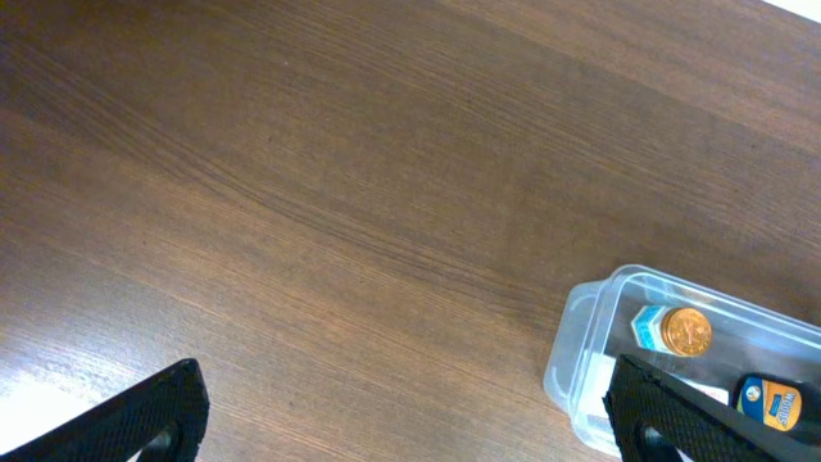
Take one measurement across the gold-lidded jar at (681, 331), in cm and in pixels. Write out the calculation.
Real size ~ 4.2 cm
Endpoints: (661, 331), (711, 331)
Apparent size = 711 - 661 = 50 px
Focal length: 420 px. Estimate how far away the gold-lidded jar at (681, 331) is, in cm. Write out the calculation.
Depth = focal length * real size / apparent size = 420 * 4.2 / 50 = 35.3 cm
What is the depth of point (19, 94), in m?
0.401
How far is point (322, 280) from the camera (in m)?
0.389
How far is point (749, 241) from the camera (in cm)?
41.2
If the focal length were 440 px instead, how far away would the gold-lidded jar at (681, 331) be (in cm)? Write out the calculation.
Depth = focal length * real size / apparent size = 440 * 4.2 / 50 = 37.0 cm
